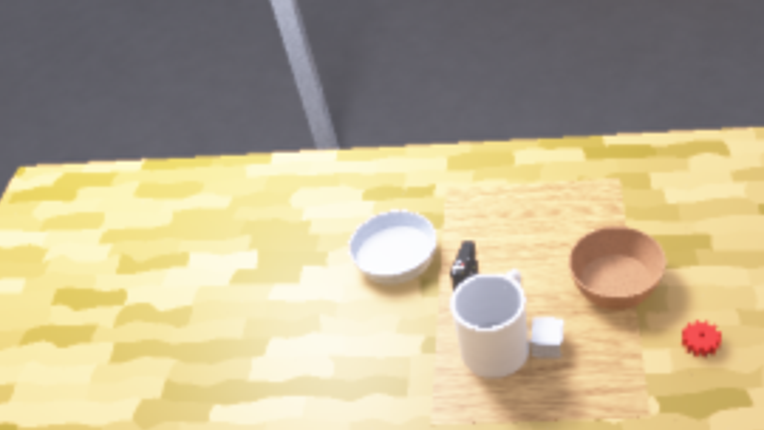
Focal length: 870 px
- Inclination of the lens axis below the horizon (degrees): 43°
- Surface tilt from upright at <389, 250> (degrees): 90°
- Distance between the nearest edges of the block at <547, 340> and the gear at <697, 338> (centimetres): 14.6 cm
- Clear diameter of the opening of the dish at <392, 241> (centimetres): 11.9 cm
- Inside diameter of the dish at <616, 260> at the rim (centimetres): 12.0 cm
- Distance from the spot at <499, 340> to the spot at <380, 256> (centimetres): 28.1 cm
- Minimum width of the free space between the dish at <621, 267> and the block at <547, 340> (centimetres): 4.9 cm
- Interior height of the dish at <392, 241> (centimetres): 2.5 cm
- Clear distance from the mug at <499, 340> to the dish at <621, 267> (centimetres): 6.4 cm
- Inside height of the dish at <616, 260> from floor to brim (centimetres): 4.0 cm
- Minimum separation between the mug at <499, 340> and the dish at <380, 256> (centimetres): 11.8 cm
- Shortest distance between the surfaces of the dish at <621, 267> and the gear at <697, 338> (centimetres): 6.0 cm
